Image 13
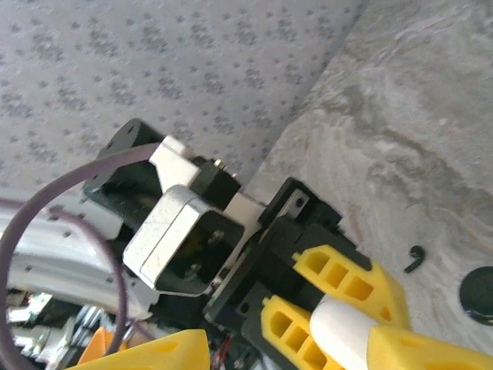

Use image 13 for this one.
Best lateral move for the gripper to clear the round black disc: left.
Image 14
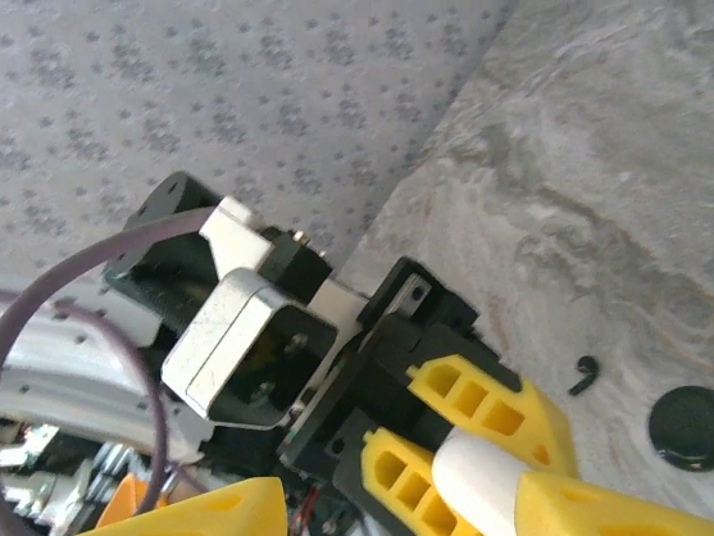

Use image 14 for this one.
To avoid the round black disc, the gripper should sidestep left.
